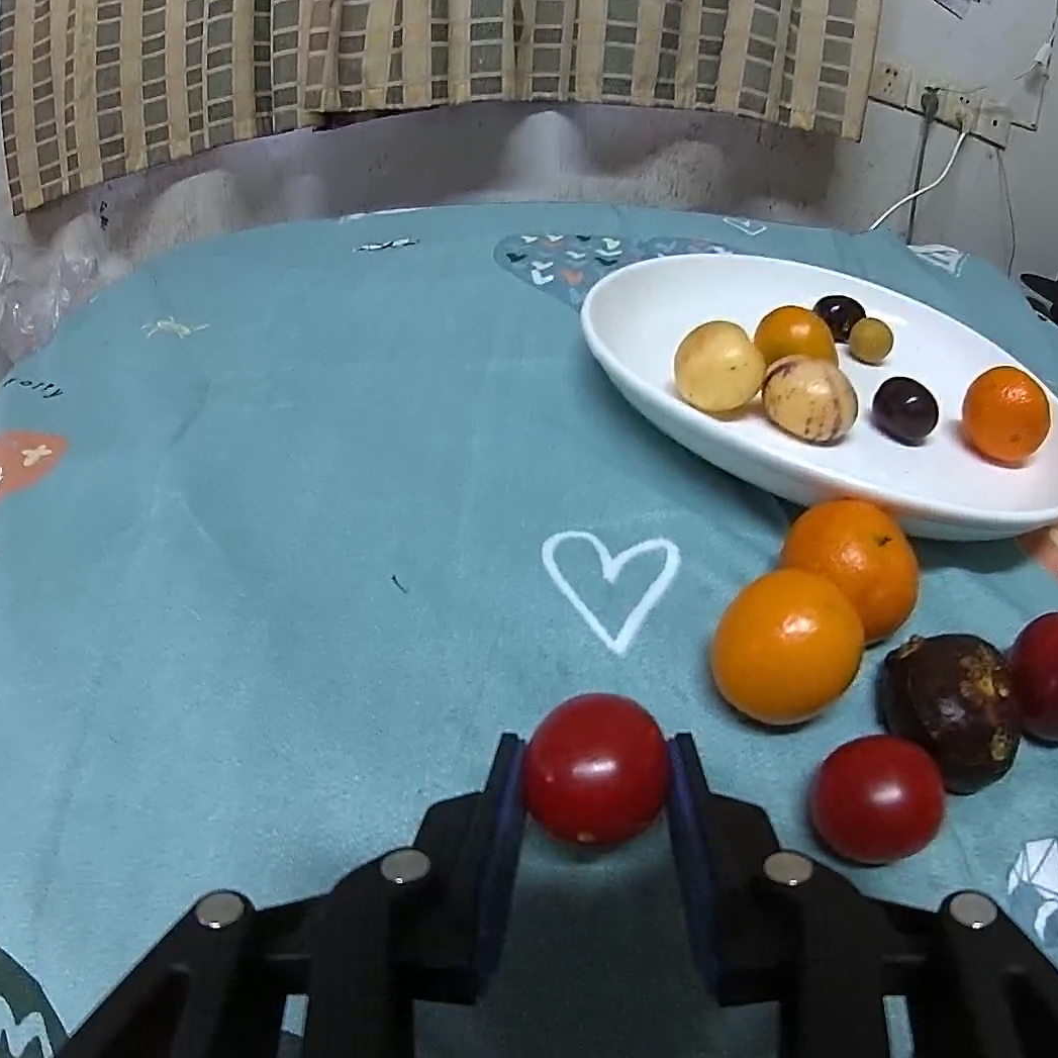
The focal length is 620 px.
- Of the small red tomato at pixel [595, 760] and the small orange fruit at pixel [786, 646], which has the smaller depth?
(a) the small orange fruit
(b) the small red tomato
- (b) the small red tomato
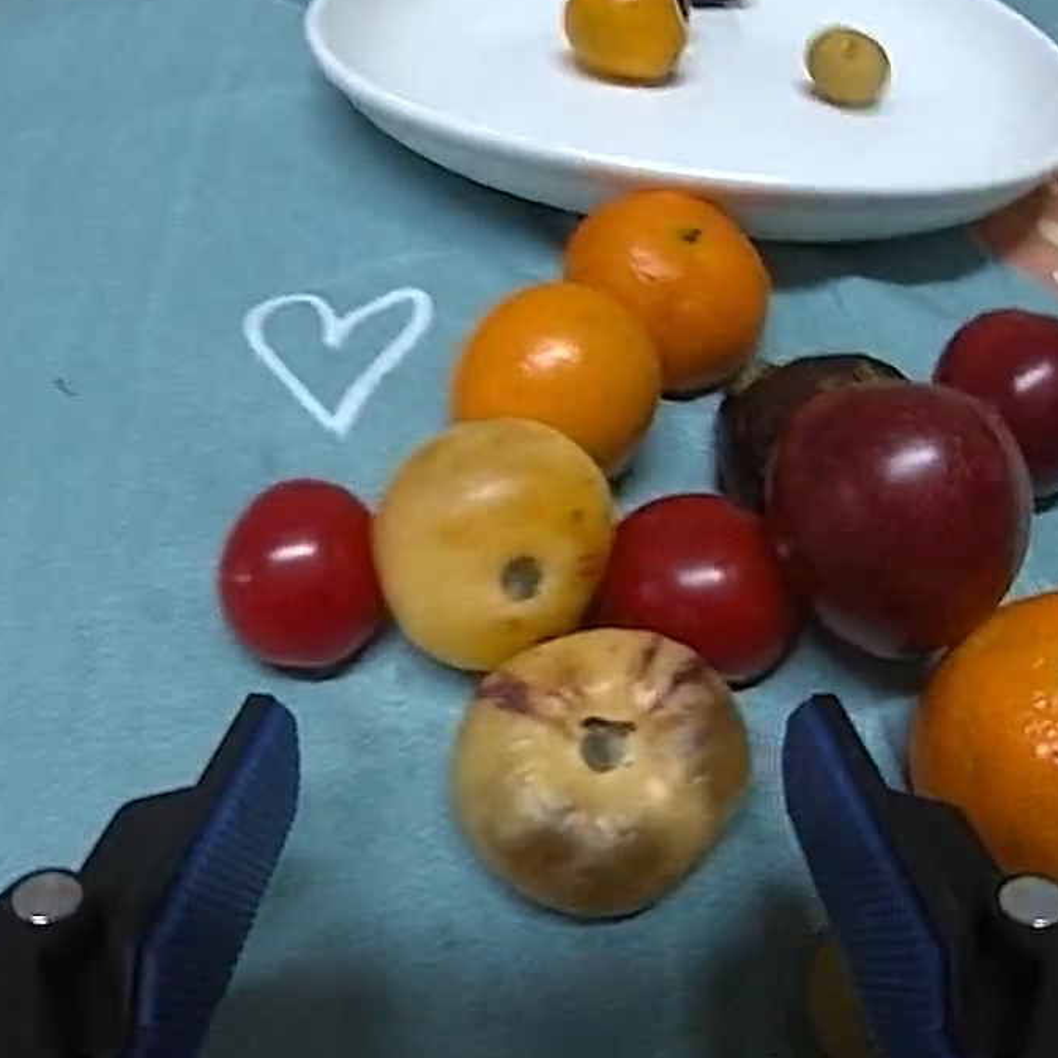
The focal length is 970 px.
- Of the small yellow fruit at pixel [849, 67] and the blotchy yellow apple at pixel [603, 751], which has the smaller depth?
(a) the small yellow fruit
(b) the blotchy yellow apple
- (b) the blotchy yellow apple
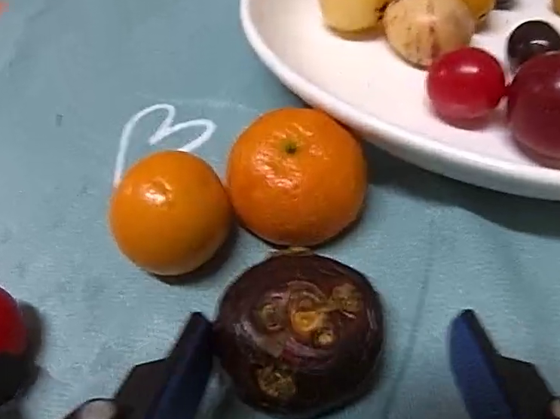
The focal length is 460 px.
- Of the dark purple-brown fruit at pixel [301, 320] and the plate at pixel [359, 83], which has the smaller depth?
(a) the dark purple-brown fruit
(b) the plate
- (a) the dark purple-brown fruit
